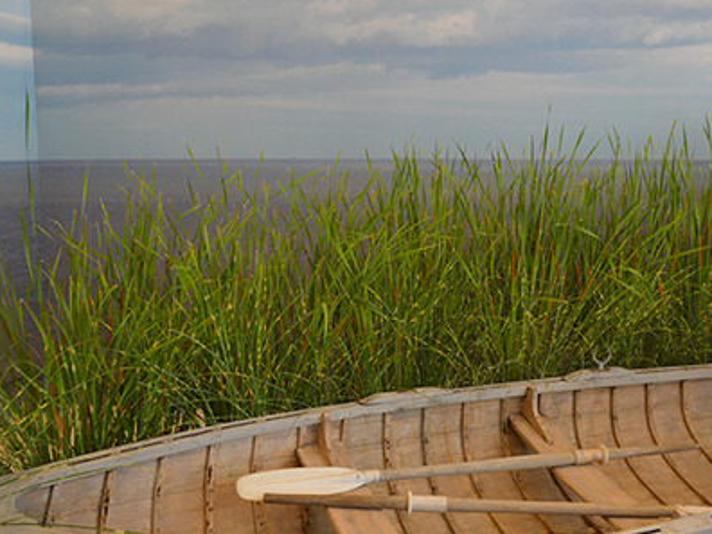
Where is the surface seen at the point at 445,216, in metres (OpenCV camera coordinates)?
(0.35, -0.20, 3.12)

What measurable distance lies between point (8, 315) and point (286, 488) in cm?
107

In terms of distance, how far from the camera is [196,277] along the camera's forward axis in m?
2.67

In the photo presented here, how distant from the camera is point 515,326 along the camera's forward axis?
2.97 meters

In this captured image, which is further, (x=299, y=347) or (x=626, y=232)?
(x=626, y=232)

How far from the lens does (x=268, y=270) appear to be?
286 centimetres

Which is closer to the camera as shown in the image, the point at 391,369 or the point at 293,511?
the point at 293,511

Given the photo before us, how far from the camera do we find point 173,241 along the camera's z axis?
3262mm

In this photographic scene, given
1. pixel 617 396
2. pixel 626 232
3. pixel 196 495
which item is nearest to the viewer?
pixel 196 495

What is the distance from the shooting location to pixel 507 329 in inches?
120

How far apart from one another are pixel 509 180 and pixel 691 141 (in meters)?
1.08

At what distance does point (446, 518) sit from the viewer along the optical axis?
2.33 metres

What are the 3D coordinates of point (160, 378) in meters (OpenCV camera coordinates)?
(-0.57, 0.33, 2.41)

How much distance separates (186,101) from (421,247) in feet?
7.21

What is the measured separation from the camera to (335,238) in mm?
2904

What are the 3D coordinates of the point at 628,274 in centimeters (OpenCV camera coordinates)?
(119, 3, 342)

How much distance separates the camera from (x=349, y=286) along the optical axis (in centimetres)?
288

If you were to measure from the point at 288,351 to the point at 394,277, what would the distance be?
1.70 ft

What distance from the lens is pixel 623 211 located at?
3574mm

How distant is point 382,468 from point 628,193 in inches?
74.8

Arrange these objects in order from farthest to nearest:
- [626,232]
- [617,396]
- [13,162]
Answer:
[13,162], [626,232], [617,396]

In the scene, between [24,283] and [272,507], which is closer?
[272,507]

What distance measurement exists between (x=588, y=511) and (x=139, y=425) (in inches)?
53.8
